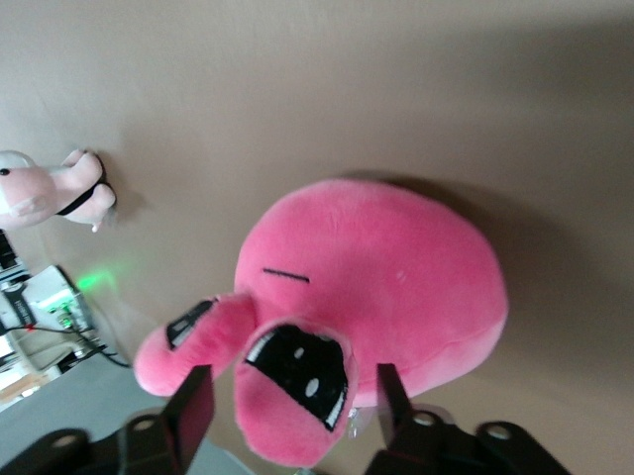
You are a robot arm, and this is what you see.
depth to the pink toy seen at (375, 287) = 20.5cm
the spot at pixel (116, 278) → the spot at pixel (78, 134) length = 33.1cm
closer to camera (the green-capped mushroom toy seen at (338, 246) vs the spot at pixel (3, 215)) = no green-capped mushroom toy visible
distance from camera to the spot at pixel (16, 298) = 105.7cm
